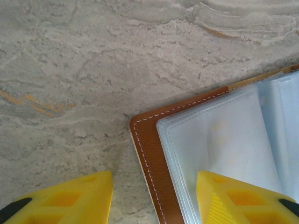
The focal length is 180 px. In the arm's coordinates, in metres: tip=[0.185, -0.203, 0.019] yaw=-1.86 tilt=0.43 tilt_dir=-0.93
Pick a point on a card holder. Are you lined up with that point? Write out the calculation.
Card holder: at (148, 154)
Going straight down, the gripper lands at: (152, 178)
Error right in the image ≈ -0.002 m
Error up in the image ≈ 0.014 m
Image right, in the arm's axes = (cos(yaw), sin(yaw)) = (cos(-1.86), sin(-1.86)) = (-0.285, -0.958)
Image up, in the arm's axes = (-sin(yaw), cos(yaw)) = (0.958, -0.285)
Move = error right × image right + error up × image up = -0.002 × (-0.285, -0.958) + 0.014 × (0.958, -0.285) = (0.014, -0.002) m
Target = tip + move = (0.185, -0.203) + (0.014, -0.002) = (0.199, -0.205) m
Distance to move = √(0.014² + (-0.002)²) = 0.014 m
Lined up (within 0.02 m)? 0.014 < 0.02, so yes
